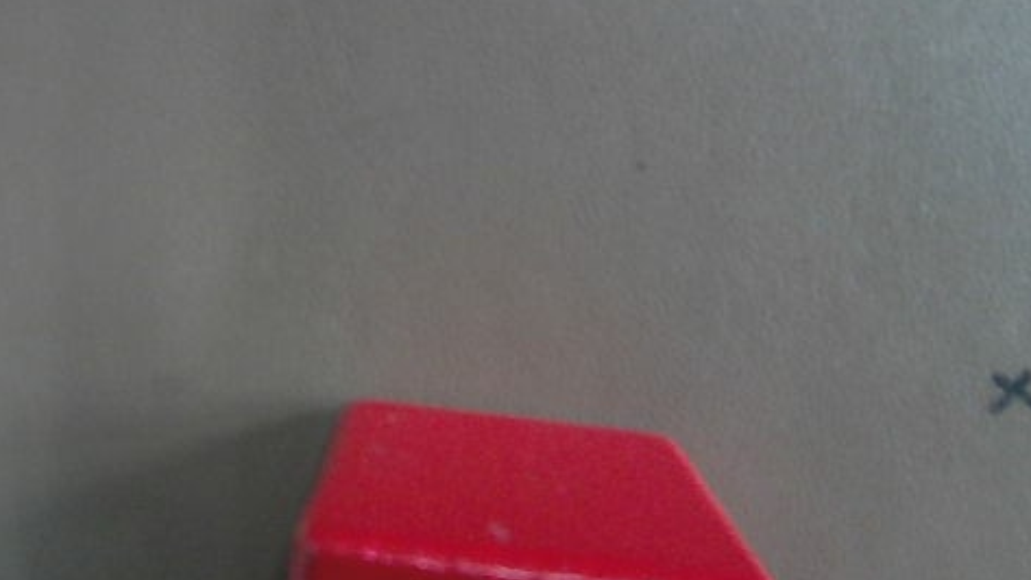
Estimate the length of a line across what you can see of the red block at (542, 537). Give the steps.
Real size ≈ 5.3 cm
Edges: (299, 537), (740, 537)
Size in pixels = 740 - 299 = 441 px
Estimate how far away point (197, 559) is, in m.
0.16
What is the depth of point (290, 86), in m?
0.16
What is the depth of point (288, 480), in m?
0.16
